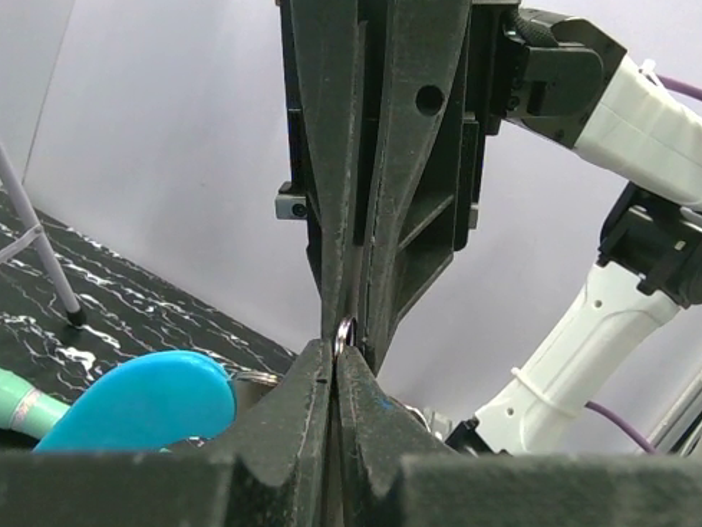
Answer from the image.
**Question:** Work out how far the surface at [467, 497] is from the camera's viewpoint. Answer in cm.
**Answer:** 3.4

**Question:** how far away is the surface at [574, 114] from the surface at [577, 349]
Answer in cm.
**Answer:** 25.4

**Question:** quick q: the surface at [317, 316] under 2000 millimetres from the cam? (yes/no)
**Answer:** Yes

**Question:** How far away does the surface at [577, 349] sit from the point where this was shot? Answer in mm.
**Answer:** 476

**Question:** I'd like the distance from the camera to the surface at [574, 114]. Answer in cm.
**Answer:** 28.6

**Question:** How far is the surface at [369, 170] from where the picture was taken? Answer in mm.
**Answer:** 168

